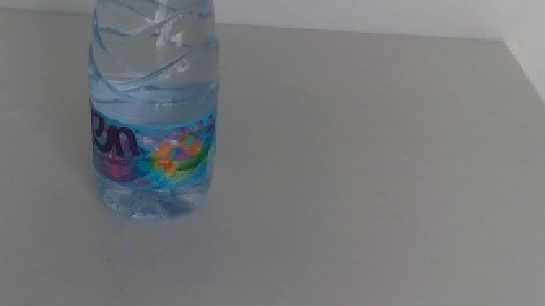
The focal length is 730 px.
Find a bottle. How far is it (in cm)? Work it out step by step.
Location: (153, 41)
Edges: (91, 48), (217, 48)
Size in pixels = 217 − 91 = 126 px
Real size ≈ 6.1 cm
Distance from the camera = focal length × real size / size in pixels = 730 × 6.1 / 126 = 35.3 cm
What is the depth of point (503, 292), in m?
0.35
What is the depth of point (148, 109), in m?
0.35
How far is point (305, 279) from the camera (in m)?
0.35
